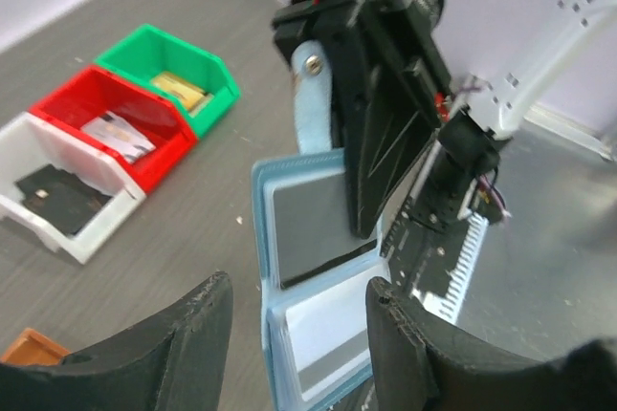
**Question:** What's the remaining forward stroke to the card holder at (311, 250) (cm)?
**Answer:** 5 cm

